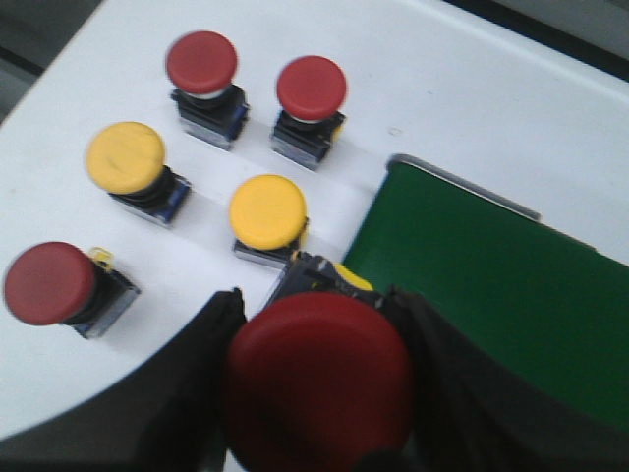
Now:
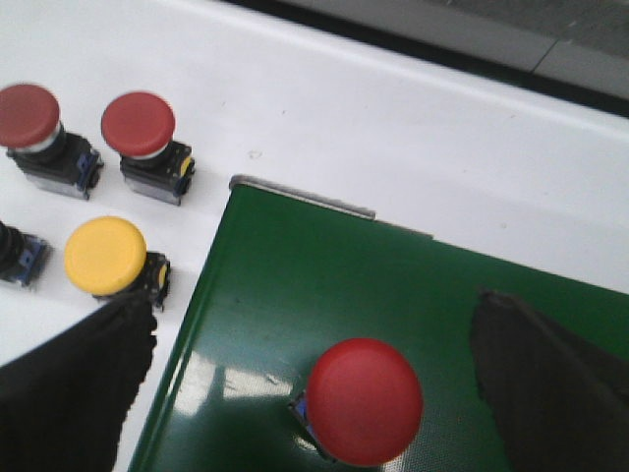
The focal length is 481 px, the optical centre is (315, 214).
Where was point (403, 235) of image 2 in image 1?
[565, 244]
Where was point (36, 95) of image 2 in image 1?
[219, 45]
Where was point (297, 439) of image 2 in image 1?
hidden
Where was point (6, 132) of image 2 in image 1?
[186, 76]
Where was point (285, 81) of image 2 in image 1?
[434, 60]
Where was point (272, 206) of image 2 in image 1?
[432, 190]
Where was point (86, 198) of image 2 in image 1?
[228, 148]
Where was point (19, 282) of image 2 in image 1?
[161, 218]
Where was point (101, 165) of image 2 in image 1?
[247, 119]
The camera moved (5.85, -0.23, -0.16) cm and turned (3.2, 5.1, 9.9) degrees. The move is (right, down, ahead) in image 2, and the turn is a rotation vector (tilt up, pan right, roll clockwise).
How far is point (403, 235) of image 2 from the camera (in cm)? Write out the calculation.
In image 1: (565, 244)
Lens distortion: small
With the camera's turn undone = (565, 244) rotated by (-3.2, -5.1, -9.9) degrees = (517, 231)
Disparity in x = 517 - 403 = 114 px
Pixels from centre = 517 - 315 = 202 px
Depth = (focal length * move right - pixels from centre * move ahead) / disparity = (481 * 5.85 - 202 * (-0.16)) / 114 = (2813.85 - (-32.32)) / 114 = 2846.17 / 114 = 25.0 cm
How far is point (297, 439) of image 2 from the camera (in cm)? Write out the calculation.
In image 1: hidden, so can't triangulate
Depth by eye: about 21.5 cm
